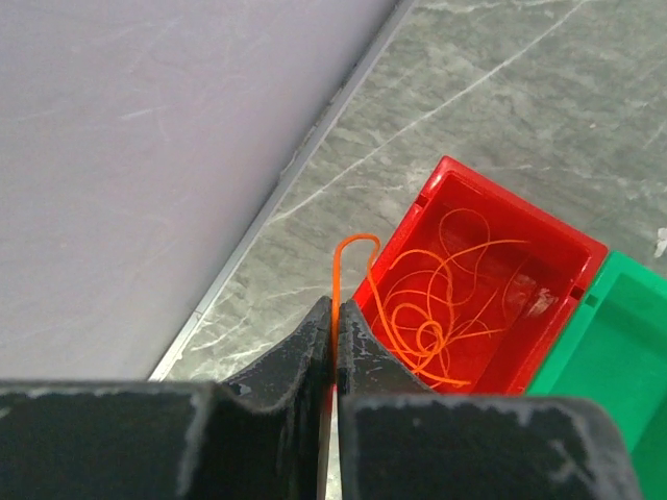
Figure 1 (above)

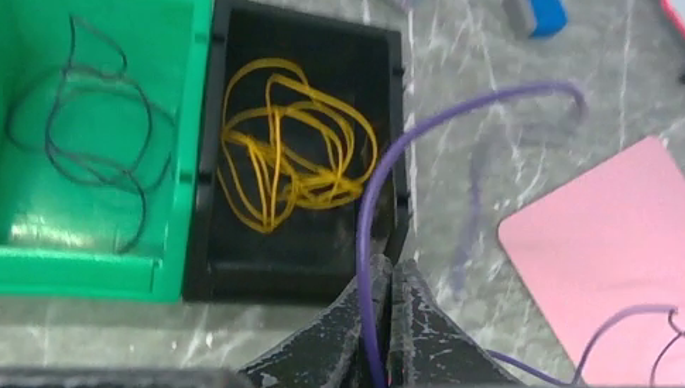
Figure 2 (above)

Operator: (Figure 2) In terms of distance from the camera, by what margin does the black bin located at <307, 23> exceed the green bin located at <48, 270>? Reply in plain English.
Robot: Approximately 5.7 cm.
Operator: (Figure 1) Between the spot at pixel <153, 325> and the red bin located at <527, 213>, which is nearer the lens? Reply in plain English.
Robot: Should be the red bin located at <527, 213>.
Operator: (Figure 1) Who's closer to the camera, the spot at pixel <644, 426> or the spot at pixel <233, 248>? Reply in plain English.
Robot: Should be the spot at pixel <644, 426>.
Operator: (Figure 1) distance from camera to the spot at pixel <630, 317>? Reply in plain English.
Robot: The depth is 32.1 cm.
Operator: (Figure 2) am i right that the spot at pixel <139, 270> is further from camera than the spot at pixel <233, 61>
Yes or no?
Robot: No.
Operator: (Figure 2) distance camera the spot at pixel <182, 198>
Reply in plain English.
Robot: Its depth is about 33.0 cm.
